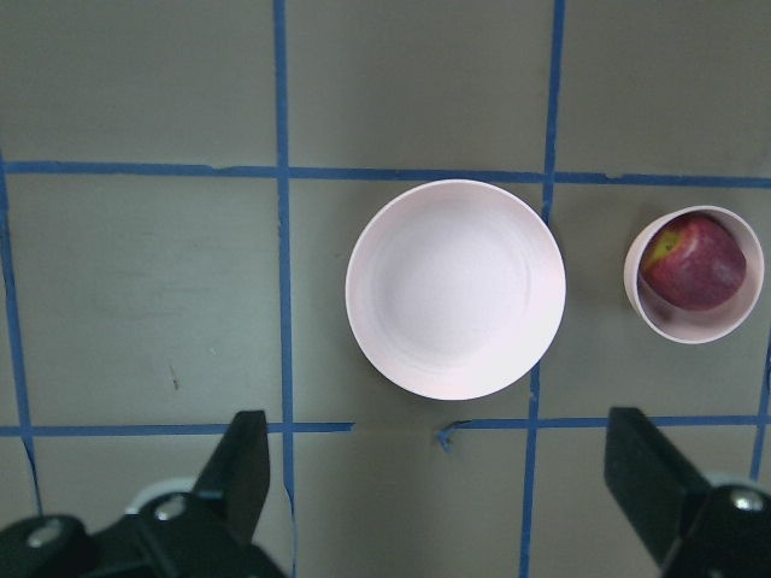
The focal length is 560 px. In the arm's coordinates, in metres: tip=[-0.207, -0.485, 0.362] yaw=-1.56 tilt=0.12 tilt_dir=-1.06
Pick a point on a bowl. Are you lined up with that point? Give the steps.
Bowl: pixel (455, 273)
Spot straight below the gripper: (377, 271)
Offset right in the picture ≈ 0.073 m
Offset up in the picture ≈ -0.005 m
Picture right, in the arm's axes = (cos(yaw), sin(yaw)) = (cos(-1.56), sin(-1.56)) = (0.011, -1.000)
Picture up, in the arm's axes = (-sin(yaw), cos(yaw)) = (1.000, 0.011)
Move = offset right × picture right + offset up × picture up = 0.073 × (0.011, -1.000) + (-0.005) × (1.000, 0.011) = (-0.004, -0.073) m
Target = tip + move = (-0.207, -0.485) + (-0.004, -0.073) = (-0.211, -0.558) m
Length of the move = √((-0.004)² + (-0.073)²) = 0.073 m
Lined up (within 0.02 m)? 0.073 ≥ 0.02, so no
